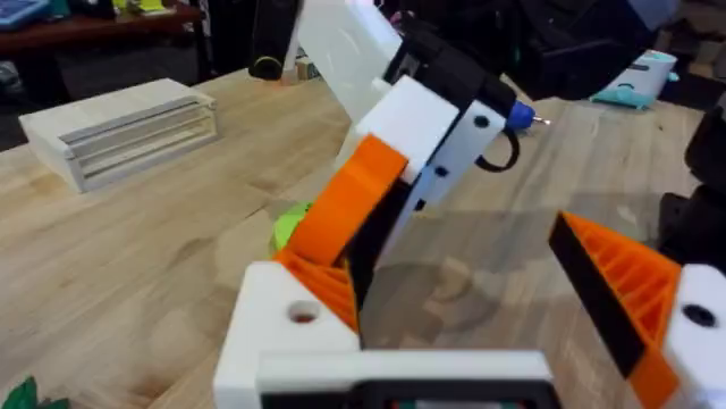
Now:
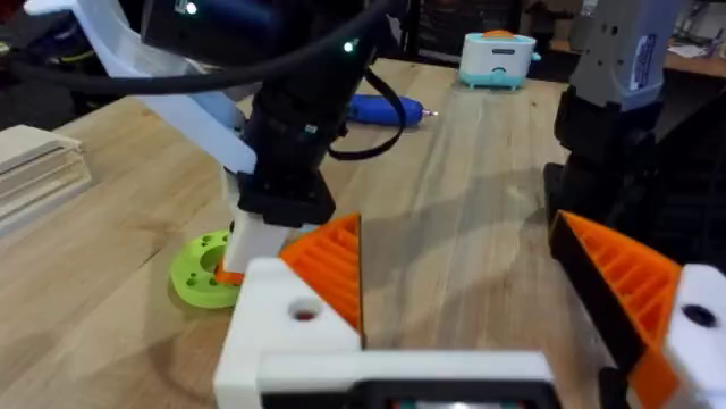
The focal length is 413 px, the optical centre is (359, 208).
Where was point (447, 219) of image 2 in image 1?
[543, 229]
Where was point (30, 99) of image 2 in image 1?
[164, 62]
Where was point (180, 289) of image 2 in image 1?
[280, 242]
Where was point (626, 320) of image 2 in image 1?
on the gripper
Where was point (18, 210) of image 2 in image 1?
[156, 151]
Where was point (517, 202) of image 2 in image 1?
[627, 225]
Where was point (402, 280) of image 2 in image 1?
[487, 278]
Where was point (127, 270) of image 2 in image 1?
[236, 218]
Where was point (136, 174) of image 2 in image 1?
[252, 136]
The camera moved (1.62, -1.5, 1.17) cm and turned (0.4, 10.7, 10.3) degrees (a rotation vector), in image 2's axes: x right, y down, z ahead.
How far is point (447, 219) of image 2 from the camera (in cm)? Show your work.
Match in image 1: (543, 229)
Lens distortion: small
Without the rotation = (543, 229) rotated by (-0.4, -10.7, -10.3) degrees = (458, 206)
Shift in y = 206 - 219 = -13 px
Pixels from centre = 206 - 208 = -2 px
Depth = (focal length × move down - pixels from centre × move ahead) / shift = (413 × (-1.5) - (-2) × 1.17) / (-13) = (-619.5 - (-2.34)) / (-13) = -617.16 / (-13) = 47.5 cm
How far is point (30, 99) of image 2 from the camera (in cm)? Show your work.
Match in image 1: (164, 62)
Lens distortion: small
Without the rotation = (164, 62) rotated by (-0.4, -10.7, -10.3) degrees = (33, 97)
Shift in x = 33 - 30 = 3 px, too small to triangulate
Estimated depth ≈ 273.9 cm
